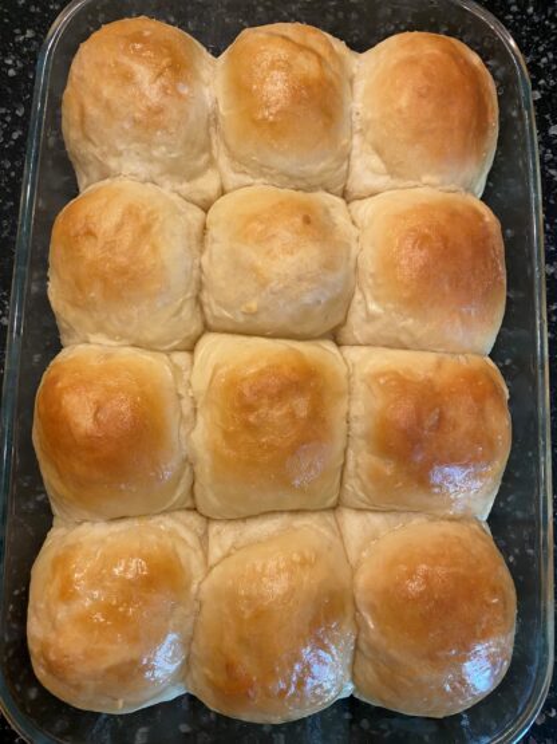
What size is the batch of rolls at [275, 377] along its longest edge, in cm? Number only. 29.8
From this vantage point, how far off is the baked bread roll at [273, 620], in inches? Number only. 17.8
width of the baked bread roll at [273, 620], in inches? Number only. 2.5
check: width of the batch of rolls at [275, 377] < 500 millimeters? yes
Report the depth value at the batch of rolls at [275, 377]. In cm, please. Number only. 45.9
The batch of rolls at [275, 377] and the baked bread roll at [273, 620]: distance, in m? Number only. 0.099
